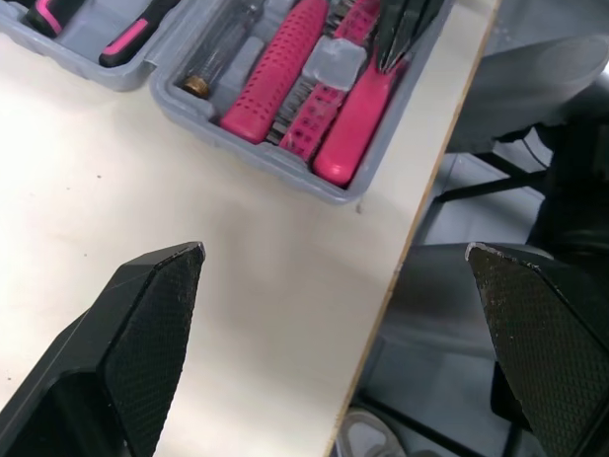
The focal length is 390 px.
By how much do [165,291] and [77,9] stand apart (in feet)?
0.643

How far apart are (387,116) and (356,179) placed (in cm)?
4.3

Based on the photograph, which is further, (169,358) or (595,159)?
(595,159)

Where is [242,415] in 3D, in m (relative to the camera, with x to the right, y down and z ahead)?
(-0.028, 0.084, 0.175)

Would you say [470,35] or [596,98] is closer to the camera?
[470,35]

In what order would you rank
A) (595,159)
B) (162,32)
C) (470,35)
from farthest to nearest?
(595,159), (470,35), (162,32)

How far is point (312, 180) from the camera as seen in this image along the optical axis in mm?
192

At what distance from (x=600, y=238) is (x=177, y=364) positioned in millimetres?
322

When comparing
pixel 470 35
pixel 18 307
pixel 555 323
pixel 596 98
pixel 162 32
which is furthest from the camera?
pixel 596 98

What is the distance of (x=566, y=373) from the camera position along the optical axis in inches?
2.62

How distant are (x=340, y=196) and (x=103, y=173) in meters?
0.116

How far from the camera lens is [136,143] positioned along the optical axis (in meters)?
0.194

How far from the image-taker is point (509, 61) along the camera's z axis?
402 millimetres

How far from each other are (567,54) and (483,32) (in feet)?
0.549

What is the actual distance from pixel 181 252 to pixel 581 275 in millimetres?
82

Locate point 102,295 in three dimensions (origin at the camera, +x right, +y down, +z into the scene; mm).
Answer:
(-36, 12, 69)

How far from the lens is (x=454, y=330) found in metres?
0.304

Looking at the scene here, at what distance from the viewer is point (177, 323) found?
82 millimetres

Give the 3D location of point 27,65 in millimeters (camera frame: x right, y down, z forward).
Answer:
(-138, -81, 191)

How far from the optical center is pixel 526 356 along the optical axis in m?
0.078

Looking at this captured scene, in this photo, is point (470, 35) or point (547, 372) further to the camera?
point (470, 35)

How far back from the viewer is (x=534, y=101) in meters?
0.377

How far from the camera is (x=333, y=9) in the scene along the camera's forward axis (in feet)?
0.751
